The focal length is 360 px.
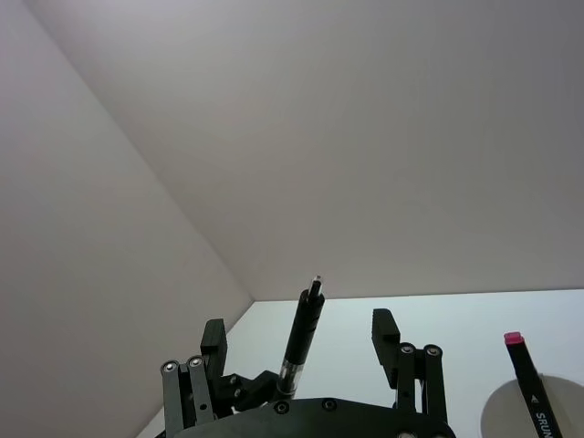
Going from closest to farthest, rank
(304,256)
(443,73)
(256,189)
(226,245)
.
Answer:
(443,73) → (256,189) → (304,256) → (226,245)

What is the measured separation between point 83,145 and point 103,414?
581mm

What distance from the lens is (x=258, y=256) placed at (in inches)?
34.49

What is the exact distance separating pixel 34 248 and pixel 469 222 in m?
0.789

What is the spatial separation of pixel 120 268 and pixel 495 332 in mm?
739

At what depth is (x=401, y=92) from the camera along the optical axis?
0.445m

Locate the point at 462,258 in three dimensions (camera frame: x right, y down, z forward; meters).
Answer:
(0.263, 0.060, 0.545)

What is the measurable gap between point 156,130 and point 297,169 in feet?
1.199

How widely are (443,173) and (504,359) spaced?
0.817ft

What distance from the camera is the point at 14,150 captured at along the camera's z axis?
707 mm

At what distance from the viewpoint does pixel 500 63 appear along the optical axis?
368mm

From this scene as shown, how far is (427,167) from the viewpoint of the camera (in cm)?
48.6

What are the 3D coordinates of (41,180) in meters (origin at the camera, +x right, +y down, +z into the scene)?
(-0.509, -0.081, 0.731)

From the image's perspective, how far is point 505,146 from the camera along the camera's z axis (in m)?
0.414

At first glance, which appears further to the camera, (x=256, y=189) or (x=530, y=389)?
(x=256, y=189)

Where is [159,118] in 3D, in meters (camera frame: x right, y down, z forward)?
(-0.274, -0.213, 0.753)

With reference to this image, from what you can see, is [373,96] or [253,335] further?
[253,335]

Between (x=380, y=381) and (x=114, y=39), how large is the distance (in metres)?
0.769

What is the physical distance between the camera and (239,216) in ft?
2.673

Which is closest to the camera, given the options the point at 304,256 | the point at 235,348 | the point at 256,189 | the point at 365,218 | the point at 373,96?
the point at 373,96

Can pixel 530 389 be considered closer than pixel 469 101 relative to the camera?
Yes

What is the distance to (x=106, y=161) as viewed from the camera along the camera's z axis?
82.0cm

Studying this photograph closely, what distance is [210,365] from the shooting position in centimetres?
14.9
